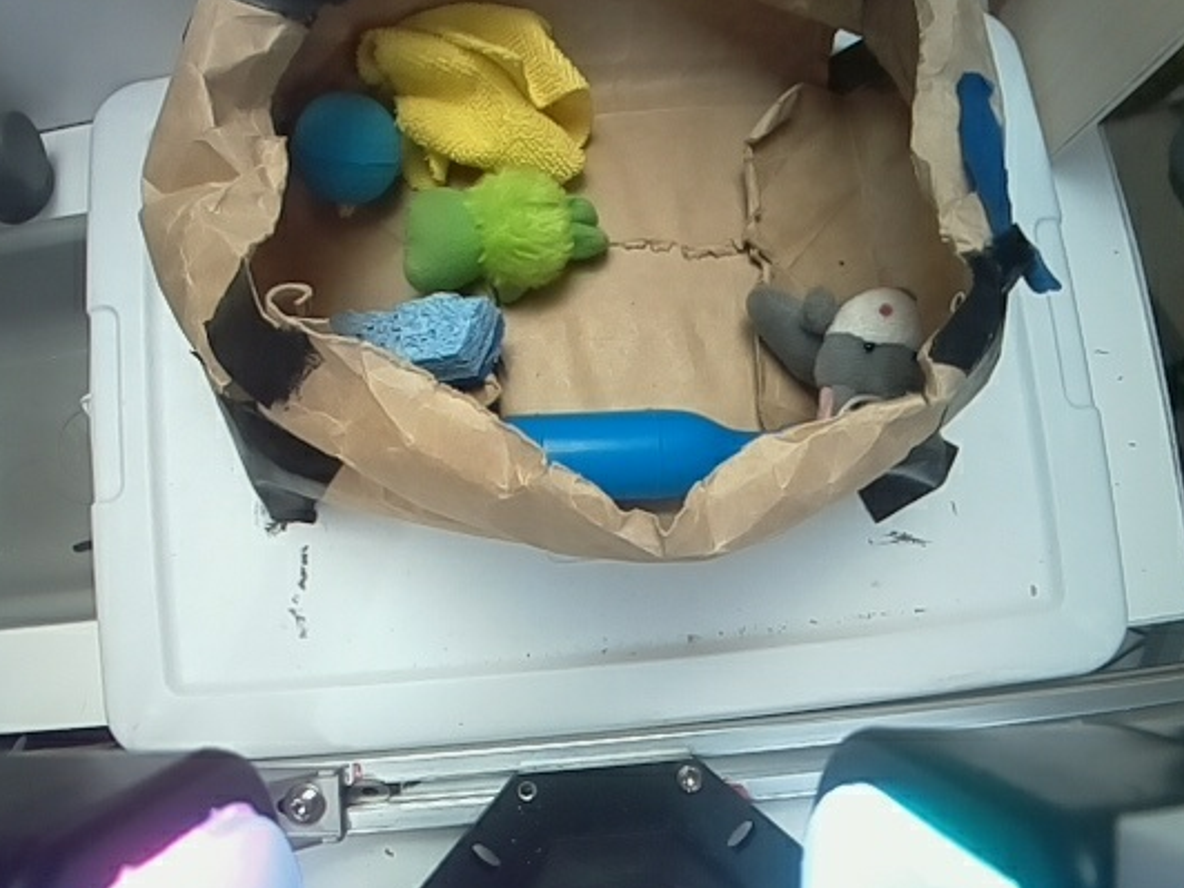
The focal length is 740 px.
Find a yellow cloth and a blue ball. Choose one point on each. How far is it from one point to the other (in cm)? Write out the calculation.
Yellow cloth: at (488, 92), depth ≈ 27.0 cm
Blue ball: at (343, 139), depth ≈ 26.4 cm
Gap in the image plane ≈ 5.7 cm
Depth gap = 27.0 - 26.4 = 0.6 cm
Straight-line distance = sqrt(gap in the image plane^2 + depth gap^2) = sqrt(5.7^2 + 0.6^2) = 5.7 cm
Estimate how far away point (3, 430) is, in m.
0.38
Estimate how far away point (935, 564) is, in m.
0.28
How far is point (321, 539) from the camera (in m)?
0.29
